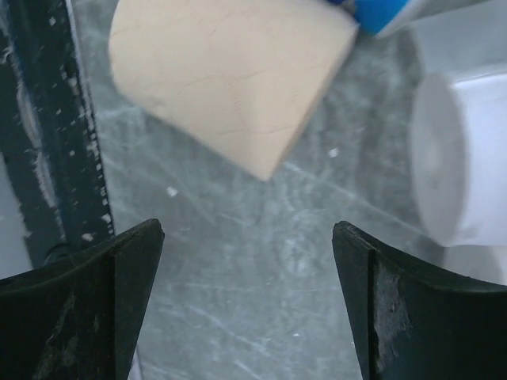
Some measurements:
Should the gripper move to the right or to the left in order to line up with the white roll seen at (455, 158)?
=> right
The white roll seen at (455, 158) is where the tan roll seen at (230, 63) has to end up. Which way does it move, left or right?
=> right
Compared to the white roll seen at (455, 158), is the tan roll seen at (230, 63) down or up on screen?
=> up
